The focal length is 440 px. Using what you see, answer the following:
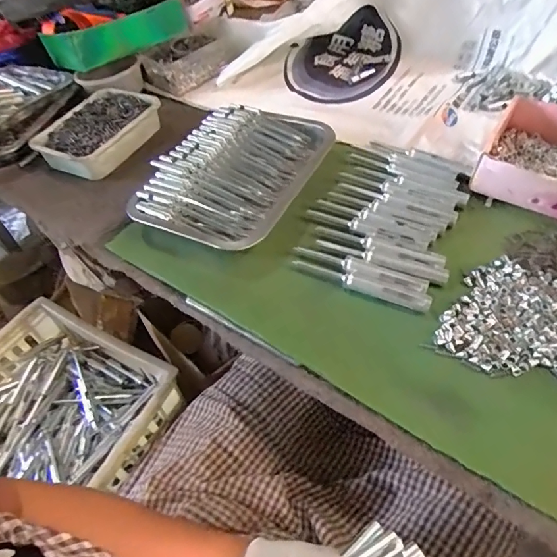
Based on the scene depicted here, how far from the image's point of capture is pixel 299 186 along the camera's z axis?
0.515m

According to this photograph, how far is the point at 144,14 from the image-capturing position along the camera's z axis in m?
0.721

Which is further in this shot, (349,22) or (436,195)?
(349,22)

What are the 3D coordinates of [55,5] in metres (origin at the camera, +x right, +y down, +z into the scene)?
(-0.362, -0.444, 0.709)

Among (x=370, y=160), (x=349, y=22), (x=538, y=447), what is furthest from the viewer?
(x=349, y=22)

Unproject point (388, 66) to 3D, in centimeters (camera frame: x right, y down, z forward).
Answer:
(18.5, -35.9, 73.7)

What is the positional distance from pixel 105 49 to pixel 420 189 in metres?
0.607

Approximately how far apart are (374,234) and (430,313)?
109mm

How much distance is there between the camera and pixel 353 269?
45.9 centimetres

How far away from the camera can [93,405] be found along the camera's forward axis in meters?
0.782

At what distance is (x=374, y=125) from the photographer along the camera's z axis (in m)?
0.639

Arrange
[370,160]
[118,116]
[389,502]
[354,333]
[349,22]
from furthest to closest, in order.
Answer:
1. [349,22]
2. [118,116]
3. [370,160]
4. [389,502]
5. [354,333]

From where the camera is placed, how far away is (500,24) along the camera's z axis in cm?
66.1

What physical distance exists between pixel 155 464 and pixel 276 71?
626mm

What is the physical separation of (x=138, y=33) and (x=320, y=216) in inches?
20.62

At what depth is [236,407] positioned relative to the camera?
545mm

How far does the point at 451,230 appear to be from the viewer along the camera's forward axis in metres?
0.495

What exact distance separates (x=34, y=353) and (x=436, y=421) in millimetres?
757

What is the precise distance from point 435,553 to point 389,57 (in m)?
0.723

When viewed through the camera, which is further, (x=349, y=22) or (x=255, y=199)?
(x=349, y=22)

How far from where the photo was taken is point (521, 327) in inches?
16.00

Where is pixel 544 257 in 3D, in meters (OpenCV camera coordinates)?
(0.277, -0.022, 0.454)

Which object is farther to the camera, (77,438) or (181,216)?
(77,438)
